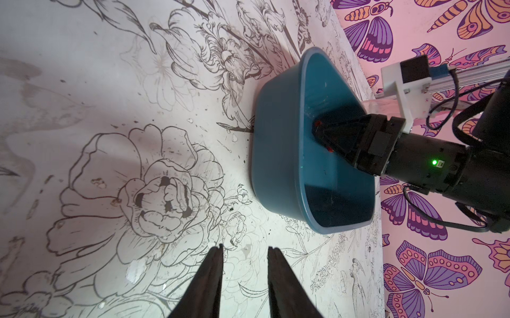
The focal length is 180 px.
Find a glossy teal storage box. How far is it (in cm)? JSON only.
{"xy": [314, 169], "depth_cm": 28.4}
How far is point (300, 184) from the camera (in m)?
0.129
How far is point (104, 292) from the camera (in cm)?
10.2
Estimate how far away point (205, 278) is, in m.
0.064
